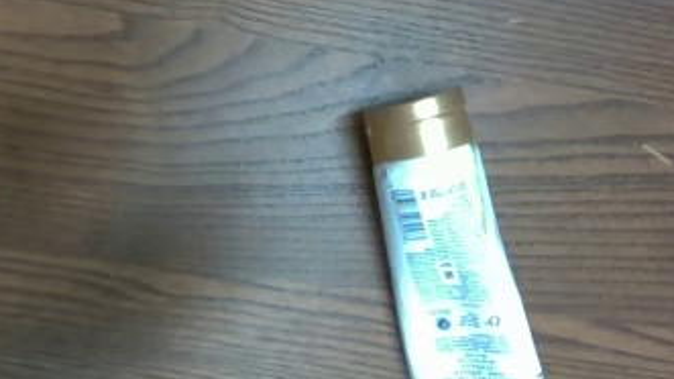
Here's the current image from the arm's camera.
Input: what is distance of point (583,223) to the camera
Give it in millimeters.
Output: About 375 mm.
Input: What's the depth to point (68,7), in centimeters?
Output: Roughly 30.9 cm.
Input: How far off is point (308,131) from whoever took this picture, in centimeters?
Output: About 33.8 cm.
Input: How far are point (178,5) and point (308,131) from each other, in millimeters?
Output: I'd say 90 mm.
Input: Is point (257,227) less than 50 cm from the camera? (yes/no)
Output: yes
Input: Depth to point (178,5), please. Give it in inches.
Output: I'd say 12.6 in.
